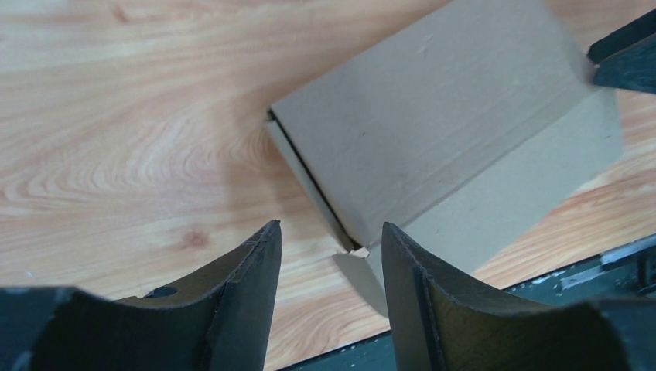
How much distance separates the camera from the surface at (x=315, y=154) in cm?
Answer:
Close to 17.0 cm.
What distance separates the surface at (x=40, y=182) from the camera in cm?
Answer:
The surface at (x=40, y=182) sits about 19.3 cm away.
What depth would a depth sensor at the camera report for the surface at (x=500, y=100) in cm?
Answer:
18.2 cm.
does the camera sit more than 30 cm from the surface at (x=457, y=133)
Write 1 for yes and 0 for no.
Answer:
0
